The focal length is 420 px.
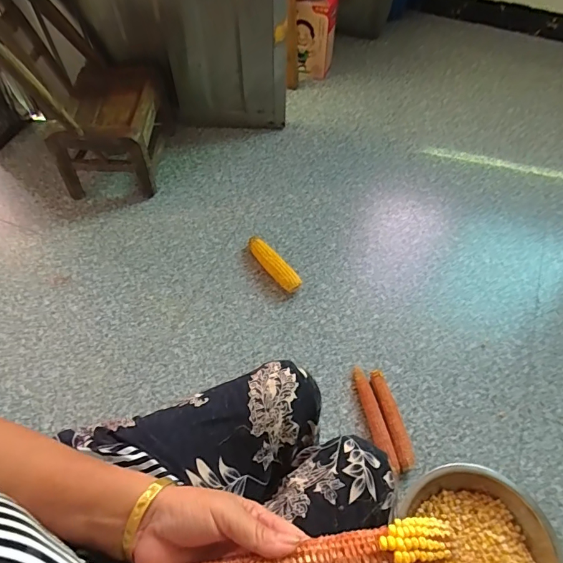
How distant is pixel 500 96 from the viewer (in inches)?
63.24

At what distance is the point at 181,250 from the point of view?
112.1 centimetres

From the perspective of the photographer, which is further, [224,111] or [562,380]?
[224,111]

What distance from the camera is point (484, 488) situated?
0.789 metres

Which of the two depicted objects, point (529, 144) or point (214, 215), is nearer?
point (214, 215)

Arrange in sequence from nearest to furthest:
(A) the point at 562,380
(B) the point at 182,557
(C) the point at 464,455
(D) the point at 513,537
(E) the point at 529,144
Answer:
(B) the point at 182,557, (D) the point at 513,537, (C) the point at 464,455, (A) the point at 562,380, (E) the point at 529,144

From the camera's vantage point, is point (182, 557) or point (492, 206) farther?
point (492, 206)

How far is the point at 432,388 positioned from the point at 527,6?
1.920 meters

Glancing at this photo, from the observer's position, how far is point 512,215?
49.31 inches

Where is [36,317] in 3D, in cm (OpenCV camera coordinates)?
(-58.7, 8.7, 99.9)

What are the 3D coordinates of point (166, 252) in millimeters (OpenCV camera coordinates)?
(-306, -77, 1116)

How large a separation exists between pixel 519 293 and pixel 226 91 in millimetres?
1041

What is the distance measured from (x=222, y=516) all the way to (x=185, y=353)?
0.706m

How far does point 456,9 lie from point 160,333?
6.510 feet

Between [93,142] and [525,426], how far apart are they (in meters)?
1.197

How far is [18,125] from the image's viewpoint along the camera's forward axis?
4.256ft

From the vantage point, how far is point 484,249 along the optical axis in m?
1.174

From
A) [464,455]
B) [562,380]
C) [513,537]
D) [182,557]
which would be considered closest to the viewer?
[182,557]

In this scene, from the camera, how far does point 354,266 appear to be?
3.687ft

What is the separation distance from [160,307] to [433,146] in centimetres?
103.2

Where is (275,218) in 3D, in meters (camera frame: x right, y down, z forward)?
(-0.018, -0.179, 1.210)

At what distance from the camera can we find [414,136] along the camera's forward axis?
145.3 cm

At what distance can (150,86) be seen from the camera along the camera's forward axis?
3.903 feet
